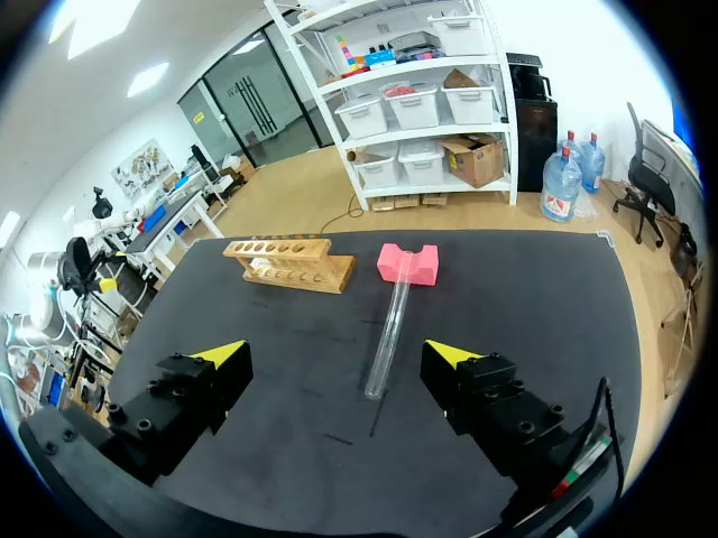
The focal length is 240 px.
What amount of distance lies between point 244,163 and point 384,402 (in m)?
4.388

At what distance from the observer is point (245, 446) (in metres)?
0.233

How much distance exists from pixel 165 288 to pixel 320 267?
0.635 metres

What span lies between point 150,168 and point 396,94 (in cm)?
498.9

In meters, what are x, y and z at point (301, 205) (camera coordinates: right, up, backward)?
(-0.429, 0.562, -2.330)

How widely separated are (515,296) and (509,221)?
51.65 inches

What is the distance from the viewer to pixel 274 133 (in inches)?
136.78

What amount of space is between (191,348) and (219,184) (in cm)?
360.5

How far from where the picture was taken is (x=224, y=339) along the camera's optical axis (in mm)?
387

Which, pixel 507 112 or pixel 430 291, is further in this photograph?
pixel 507 112

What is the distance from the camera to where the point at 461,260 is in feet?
1.063

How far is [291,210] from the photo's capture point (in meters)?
2.354

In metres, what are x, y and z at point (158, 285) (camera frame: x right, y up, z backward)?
(-2.778, -0.363, -2.760)

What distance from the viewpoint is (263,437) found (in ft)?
0.787

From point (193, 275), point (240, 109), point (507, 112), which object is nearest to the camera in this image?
point (193, 275)

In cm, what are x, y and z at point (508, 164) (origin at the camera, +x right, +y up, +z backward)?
(112.9, 66.5, -123.5)

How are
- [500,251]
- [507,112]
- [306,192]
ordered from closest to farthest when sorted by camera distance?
[500,251]
[507,112]
[306,192]

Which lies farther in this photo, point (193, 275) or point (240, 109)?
point (240, 109)

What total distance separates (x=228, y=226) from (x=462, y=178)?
2.660 m

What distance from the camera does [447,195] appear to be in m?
1.552

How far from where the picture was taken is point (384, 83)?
4.462 ft

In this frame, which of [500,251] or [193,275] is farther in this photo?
[193,275]

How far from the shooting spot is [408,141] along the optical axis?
1519 mm
